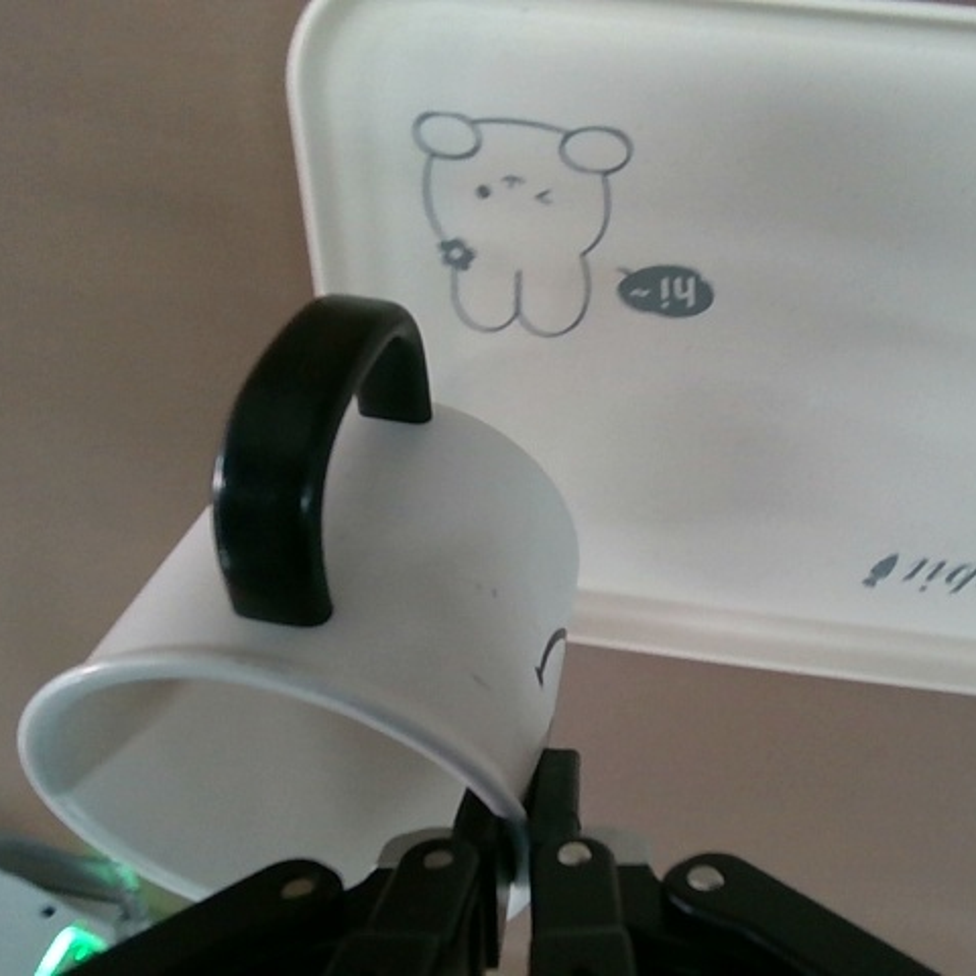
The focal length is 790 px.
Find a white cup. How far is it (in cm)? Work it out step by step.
Pixel: (226, 741)
Edges: (189, 895), (500, 435)
Size in pixels = √((500 − 189)² + (895 − 435)²) = 555 px
Real size ≈ 11.6 cm
Depth = focal length × real size / size in pixels = 790 × 11.6 / 555 = 16.5 cm
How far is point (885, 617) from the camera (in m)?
0.29
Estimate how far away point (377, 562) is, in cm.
13.4
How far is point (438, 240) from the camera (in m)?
0.23
